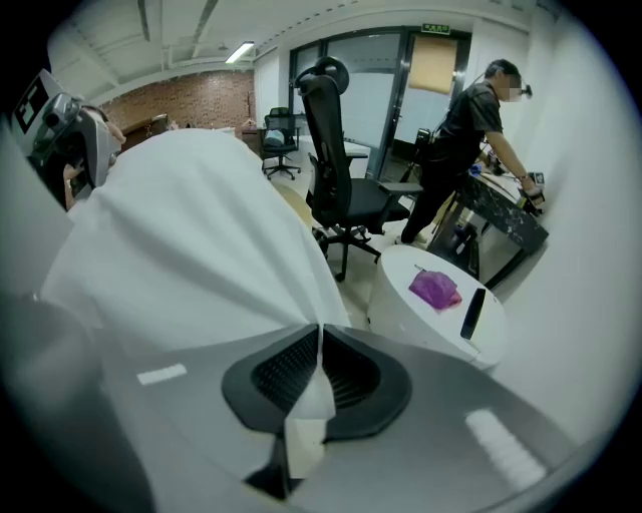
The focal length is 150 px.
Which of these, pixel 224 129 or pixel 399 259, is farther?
pixel 224 129

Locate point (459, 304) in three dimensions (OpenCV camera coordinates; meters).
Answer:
(0.518, 0.197, 0.436)

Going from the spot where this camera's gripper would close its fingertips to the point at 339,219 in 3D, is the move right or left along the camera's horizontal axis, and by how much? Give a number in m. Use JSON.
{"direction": "right", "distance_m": 0.090}

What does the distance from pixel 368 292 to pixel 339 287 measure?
209 millimetres

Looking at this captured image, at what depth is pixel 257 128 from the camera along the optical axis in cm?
204.9

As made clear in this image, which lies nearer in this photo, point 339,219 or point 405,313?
point 405,313

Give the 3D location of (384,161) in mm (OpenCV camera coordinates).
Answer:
(1041, -1509, 2210)

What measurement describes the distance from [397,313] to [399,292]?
96mm

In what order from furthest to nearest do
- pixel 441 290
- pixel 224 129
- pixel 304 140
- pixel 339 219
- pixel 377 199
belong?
pixel 224 129
pixel 304 140
pixel 377 199
pixel 339 219
pixel 441 290

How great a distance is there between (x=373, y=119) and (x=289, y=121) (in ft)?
4.49

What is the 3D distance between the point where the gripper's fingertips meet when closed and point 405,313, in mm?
526

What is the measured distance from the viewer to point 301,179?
7.491 feet

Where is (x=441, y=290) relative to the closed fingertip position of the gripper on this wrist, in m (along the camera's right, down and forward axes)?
(0.444, 0.088, 0.355)

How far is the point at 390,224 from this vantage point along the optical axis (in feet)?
5.20

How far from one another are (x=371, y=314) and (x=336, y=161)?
2.489 feet

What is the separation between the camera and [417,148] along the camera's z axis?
81.1cm

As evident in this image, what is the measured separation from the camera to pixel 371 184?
1.00m

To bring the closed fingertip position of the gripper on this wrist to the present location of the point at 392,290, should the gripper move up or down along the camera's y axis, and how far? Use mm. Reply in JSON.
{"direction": "down", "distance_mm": 94}

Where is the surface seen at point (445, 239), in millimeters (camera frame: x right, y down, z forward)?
(710, -68, 728)

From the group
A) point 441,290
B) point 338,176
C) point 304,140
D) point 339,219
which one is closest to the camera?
point 441,290

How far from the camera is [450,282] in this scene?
481 millimetres

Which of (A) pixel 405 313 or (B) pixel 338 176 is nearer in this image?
(A) pixel 405 313

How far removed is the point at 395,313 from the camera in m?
0.55

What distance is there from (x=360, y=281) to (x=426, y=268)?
1.790 ft

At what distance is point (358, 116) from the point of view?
2.01 metres

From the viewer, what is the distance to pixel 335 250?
126.9 centimetres

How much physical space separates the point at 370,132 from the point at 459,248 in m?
2.33
